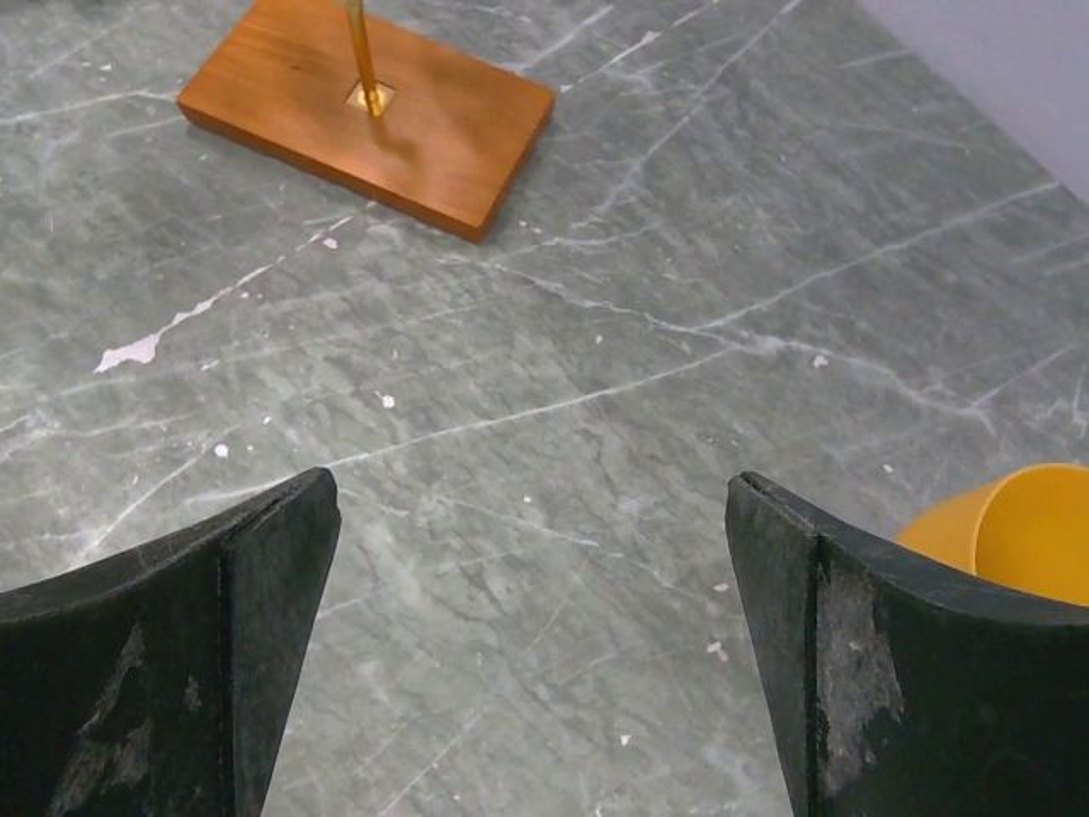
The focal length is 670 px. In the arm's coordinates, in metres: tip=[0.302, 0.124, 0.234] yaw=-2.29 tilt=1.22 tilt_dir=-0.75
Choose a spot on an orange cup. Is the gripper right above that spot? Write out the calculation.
Orange cup: at (1013, 533)
Going straight down, the gripper lands at: (516, 572)
Error right in the picture ≈ 0.201 m
Error up in the picture ≈ 0.006 m
Picture right, in the arm's axes = (cos(yaw), sin(yaw)) = (cos(-2.29), sin(-2.29)) = (-0.659, -0.752)
Picture up, in the arm's axes = (-sin(yaw), cos(yaw)) = (0.752, -0.659)
Move = error right × picture right + error up × picture up = 0.201 × (-0.659, -0.752) + 0.006 × (0.752, -0.659) = (-0.128, -0.155) m
Goal = tip + move = (0.302, 0.124) + (-0.128, -0.155) = (0.174, -0.031) m
Distance to move = √((-0.128)² + (-0.155)²) = 0.201 m
Lined up (within 0.02 m)? 0.201 ≥ 0.02, so no
